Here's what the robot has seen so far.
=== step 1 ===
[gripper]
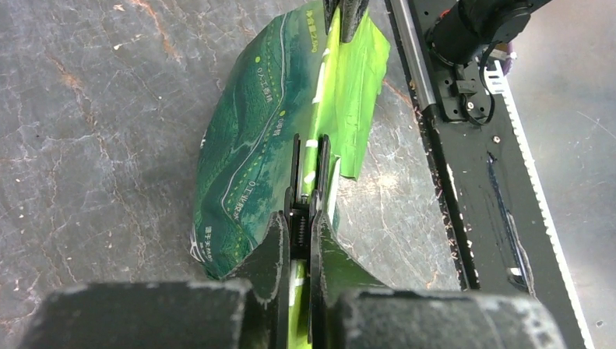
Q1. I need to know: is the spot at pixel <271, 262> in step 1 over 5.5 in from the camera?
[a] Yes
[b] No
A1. b

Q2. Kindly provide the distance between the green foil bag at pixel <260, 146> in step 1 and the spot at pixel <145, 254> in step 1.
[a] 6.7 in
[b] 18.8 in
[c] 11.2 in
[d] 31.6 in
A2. a

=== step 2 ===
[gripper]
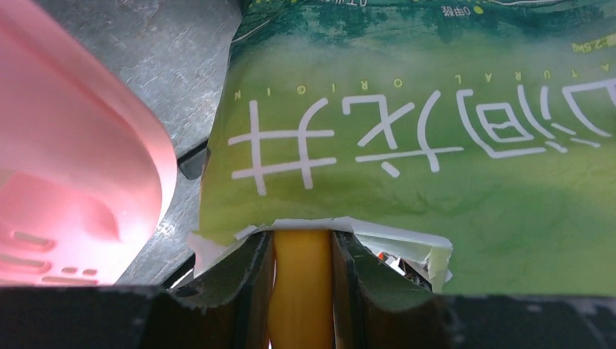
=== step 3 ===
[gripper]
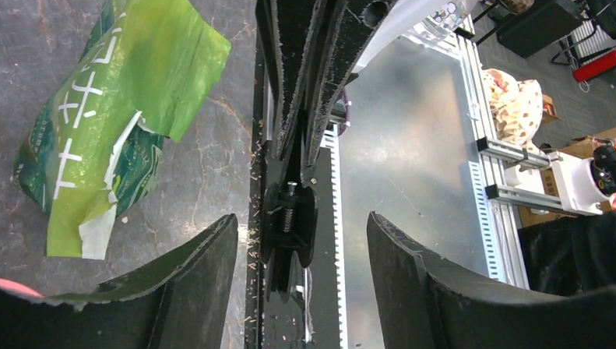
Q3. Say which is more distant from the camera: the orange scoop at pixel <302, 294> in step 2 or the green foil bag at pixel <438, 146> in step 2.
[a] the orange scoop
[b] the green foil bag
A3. b

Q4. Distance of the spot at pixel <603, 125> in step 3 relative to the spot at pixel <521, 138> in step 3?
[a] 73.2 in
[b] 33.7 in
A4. a

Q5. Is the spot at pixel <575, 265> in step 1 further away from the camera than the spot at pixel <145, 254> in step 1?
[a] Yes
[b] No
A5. a

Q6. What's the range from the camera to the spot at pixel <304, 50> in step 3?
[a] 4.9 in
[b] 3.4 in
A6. a

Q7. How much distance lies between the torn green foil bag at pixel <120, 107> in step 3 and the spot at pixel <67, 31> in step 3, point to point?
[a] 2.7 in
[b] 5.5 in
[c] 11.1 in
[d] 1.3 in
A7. c

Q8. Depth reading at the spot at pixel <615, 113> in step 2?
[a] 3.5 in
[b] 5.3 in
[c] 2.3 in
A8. b

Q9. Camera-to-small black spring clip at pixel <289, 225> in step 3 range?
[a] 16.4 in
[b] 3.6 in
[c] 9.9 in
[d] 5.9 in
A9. d

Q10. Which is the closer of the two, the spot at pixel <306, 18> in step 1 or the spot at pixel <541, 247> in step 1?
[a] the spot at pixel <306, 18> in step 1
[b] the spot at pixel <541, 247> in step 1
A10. a

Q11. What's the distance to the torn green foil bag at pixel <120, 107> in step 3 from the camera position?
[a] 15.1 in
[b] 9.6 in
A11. b

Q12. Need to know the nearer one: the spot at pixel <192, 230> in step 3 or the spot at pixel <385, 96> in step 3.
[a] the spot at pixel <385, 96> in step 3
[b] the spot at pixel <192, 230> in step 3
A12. b

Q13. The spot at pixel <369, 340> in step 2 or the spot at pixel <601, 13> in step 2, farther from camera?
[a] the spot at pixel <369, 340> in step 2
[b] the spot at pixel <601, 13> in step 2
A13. b

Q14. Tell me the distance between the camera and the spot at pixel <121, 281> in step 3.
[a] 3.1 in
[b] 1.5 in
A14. a

